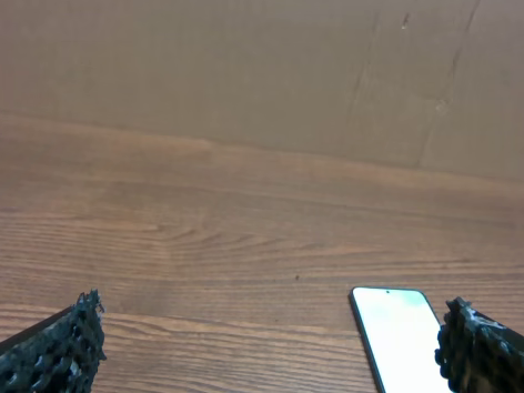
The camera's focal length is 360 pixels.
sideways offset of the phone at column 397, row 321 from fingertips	right: 107 millimetres
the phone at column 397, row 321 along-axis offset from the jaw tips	164 millimetres
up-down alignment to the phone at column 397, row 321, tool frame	down: 167 millimetres
